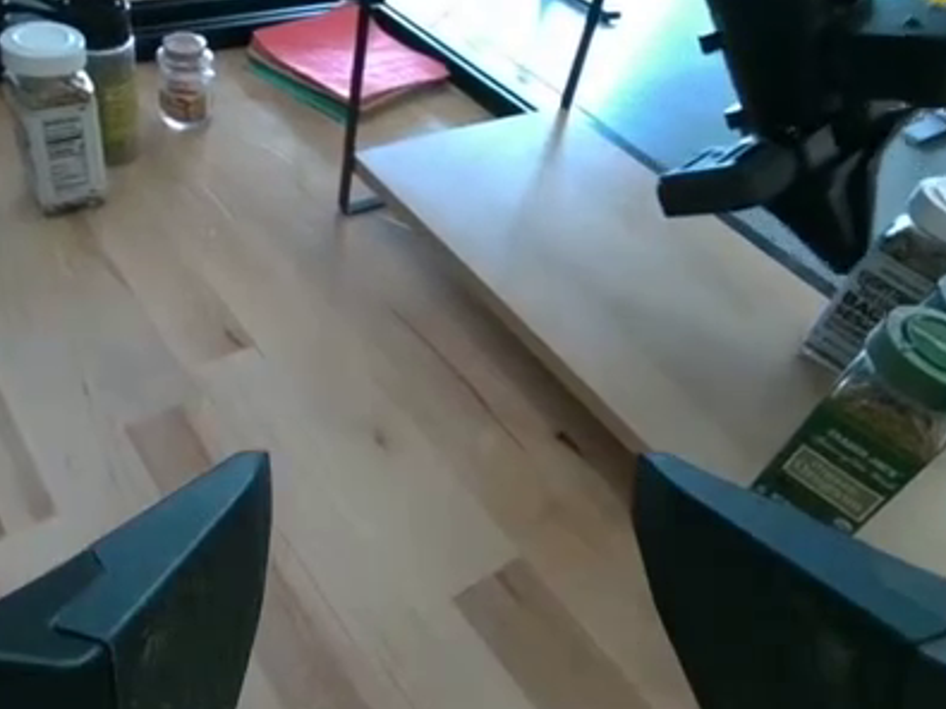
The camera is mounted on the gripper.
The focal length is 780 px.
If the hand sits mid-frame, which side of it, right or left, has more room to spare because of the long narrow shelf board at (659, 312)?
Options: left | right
left
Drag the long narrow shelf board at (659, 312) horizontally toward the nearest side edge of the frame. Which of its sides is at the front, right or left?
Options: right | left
right
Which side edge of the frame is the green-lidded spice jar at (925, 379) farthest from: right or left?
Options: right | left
left
